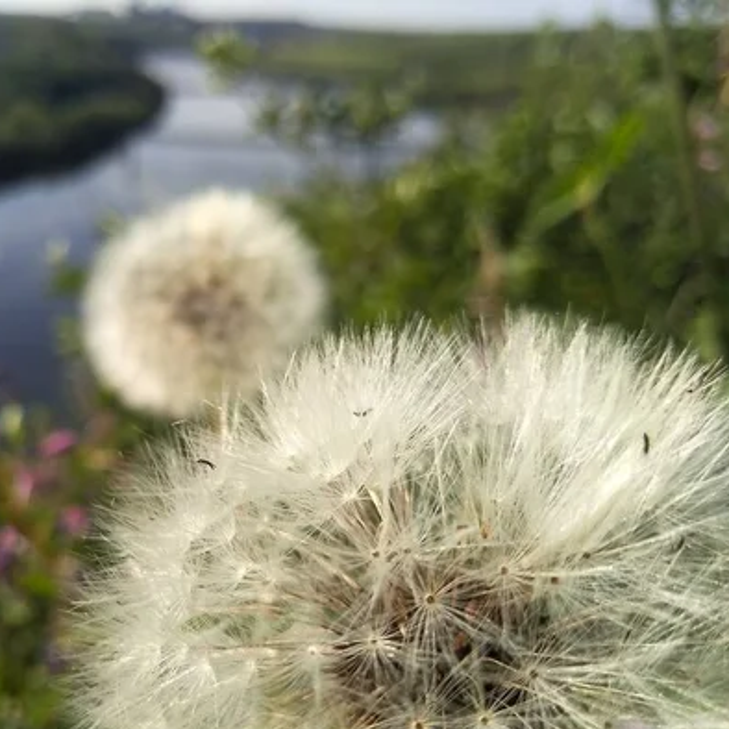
| the dandelion seed @ (200, 302) depth estimate | 31.0 centimeters. |
| distance from camera to pixel (463, 354) | 20.5 centimeters. |
| pixel (530, 363) camera range | 20.4 centimeters. |
| pixel (163, 544) distance from lens | 20.6 centimeters. |
